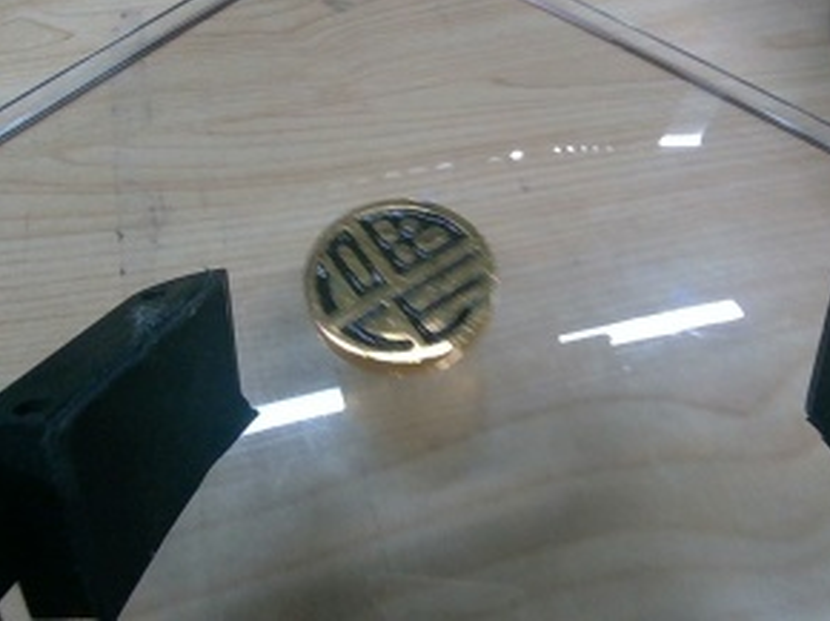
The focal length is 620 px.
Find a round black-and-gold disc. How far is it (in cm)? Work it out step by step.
Position in the image: (402, 267)
Endpoints: (307, 283), (493, 283)
Span in the image = 493 - 307 = 186 px
Actual span ≈ 3.1 cm
Distance from the camera = focal length × actual span / span in the image = 620 × 3.1 / 186 = 10.3 cm
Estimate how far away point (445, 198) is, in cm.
15.8
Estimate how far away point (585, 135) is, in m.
0.17
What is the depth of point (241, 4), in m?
0.20
